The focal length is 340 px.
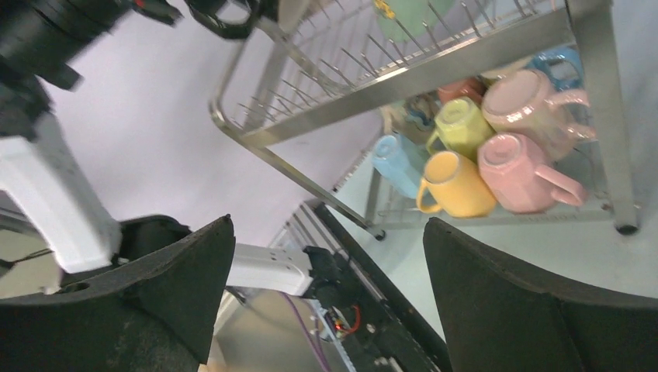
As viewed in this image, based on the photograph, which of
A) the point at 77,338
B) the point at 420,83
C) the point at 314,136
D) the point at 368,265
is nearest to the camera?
the point at 77,338

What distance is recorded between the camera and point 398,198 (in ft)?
2.11

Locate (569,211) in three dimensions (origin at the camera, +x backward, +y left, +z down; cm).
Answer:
(-42.3, -30.4, 3.2)

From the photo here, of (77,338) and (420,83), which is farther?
(420,83)

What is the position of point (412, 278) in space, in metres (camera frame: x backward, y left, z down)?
(-0.593, -0.143, 0.164)

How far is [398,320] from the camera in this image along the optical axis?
571 millimetres

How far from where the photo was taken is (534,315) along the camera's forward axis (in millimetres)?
69

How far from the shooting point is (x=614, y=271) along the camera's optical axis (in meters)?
0.42

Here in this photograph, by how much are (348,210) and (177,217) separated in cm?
41.3

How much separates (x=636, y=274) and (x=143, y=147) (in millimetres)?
803

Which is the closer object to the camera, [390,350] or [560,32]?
[560,32]

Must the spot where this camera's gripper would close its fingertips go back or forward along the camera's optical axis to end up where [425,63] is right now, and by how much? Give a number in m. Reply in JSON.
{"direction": "forward", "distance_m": 0.113}

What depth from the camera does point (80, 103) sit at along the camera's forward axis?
56.9 cm

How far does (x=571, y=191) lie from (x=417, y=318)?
0.31m

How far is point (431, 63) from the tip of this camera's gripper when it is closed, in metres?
0.18

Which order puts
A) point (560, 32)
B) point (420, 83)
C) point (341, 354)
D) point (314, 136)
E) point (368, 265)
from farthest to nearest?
point (314, 136) > point (368, 265) > point (341, 354) > point (420, 83) > point (560, 32)

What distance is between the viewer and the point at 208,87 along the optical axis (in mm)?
659

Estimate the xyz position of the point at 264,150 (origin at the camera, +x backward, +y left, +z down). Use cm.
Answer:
(-46.8, 9.4, -5.0)

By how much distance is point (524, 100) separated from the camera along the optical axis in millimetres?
414

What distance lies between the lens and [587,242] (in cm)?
44.8

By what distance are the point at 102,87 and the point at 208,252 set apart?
61.2 cm

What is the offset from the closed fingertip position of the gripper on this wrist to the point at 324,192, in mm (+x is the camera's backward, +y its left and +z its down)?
(-408, 10, -6)

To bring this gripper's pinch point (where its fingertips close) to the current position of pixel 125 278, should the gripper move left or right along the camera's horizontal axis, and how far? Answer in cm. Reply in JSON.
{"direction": "left", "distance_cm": 4.9}

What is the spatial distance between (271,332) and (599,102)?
0.73 m

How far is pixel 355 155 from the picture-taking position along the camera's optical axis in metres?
0.89

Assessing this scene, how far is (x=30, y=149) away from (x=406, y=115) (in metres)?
0.50

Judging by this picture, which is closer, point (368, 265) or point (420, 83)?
point (420, 83)
